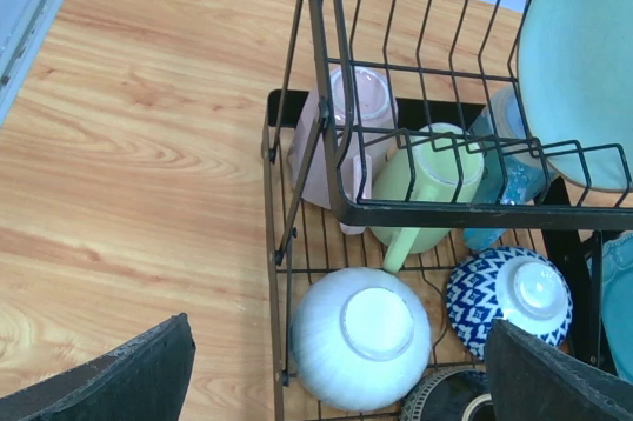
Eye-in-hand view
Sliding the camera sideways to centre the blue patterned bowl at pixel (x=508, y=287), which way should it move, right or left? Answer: right
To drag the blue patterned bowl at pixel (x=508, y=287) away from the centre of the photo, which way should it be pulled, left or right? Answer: right
